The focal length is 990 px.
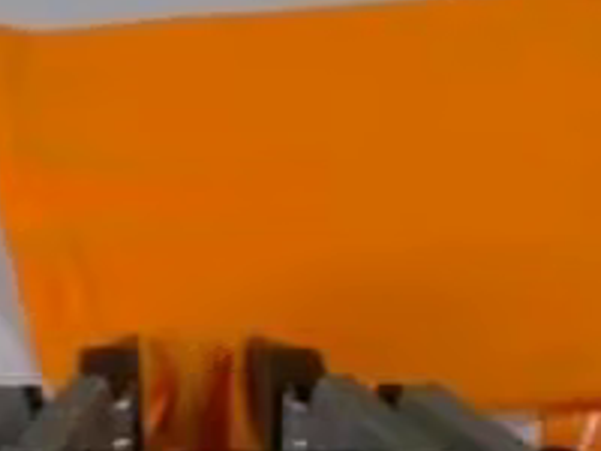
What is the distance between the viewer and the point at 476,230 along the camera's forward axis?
351mm

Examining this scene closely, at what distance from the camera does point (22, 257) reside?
0.997 ft

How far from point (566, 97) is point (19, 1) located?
0.804ft

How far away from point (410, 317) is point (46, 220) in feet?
0.393

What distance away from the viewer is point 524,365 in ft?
0.995

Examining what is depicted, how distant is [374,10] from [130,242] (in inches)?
8.00

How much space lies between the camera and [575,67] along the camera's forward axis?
1.483 ft

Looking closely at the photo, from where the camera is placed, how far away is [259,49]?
1.413 ft

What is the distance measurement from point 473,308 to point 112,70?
0.178 metres

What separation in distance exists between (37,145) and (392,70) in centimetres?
15.9

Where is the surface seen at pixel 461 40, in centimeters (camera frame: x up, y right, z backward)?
(8.4, 7.1, -46.0)

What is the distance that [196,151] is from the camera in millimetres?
367

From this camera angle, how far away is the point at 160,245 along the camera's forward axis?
1.060ft

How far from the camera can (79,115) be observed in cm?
37.5

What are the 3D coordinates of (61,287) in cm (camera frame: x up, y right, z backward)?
(-1.9, -7.3, -29.9)

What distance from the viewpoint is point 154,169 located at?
1.161ft

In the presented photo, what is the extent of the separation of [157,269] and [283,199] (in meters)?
0.059

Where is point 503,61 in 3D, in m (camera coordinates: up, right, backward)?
(0.073, 0.087, -0.449)
